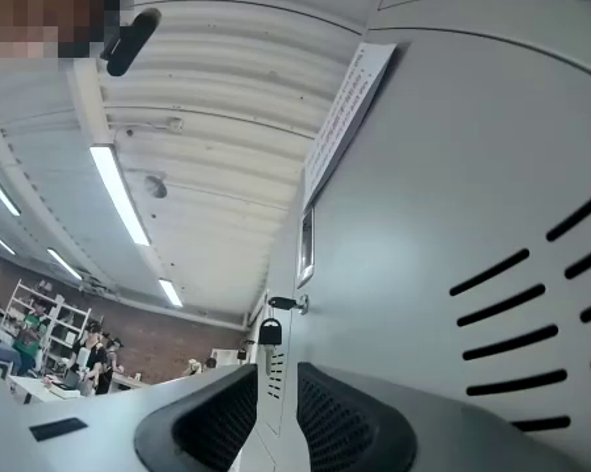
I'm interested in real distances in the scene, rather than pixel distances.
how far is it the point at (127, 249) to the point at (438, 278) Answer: ~364cm.
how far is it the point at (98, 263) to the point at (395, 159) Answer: ~488cm.
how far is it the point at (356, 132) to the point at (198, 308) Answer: ~485cm.
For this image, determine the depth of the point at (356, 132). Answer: ~19cm.
